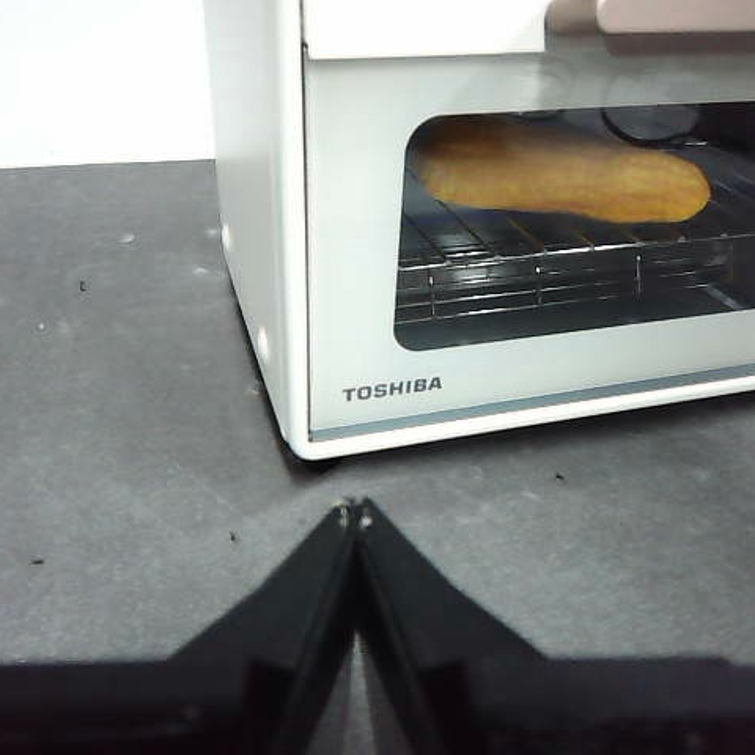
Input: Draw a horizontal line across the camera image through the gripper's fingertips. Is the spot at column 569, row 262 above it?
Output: Yes.
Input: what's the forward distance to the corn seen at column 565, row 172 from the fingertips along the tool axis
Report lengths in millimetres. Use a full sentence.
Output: Measured along the approach axis, the fingertips are short of the corn seen at column 565, row 172 by 162 millimetres.
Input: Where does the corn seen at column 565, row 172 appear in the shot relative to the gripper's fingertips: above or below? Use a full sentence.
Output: In the shot, the corn seen at column 565, row 172 is above the gripper's fingertips.
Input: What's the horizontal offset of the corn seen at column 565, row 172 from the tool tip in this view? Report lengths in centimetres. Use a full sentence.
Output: Lining my fingers up with the corn seen at column 565, row 172 takes a sideways move of 7.5 centimetres right.
